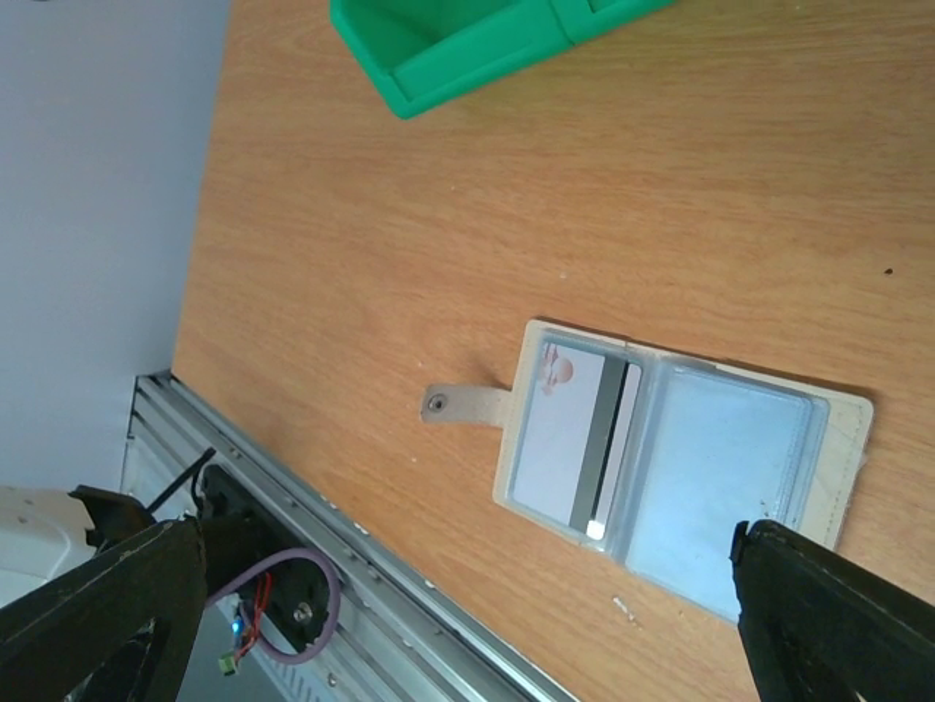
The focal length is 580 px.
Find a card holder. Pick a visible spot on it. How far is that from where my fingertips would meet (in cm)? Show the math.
Where the fingertips would meet: pixel (467, 550), depth ≈ 9.5 cm
Card holder: pixel (640, 449), depth ≈ 25.8 cm
Ahead = object depth − fingertip depth = 25.8 − 9.5 = 16.3 cm
Right of the fingertips ≈ 7.9 cm
Down from the fingertips ≈ 1.2 cm
Total distance = √(ahead² + right² + down²) = √(16.3² + 7.9² + 1.2²) = 18.2 cm
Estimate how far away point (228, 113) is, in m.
0.556
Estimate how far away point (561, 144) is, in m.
0.301
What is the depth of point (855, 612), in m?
0.065
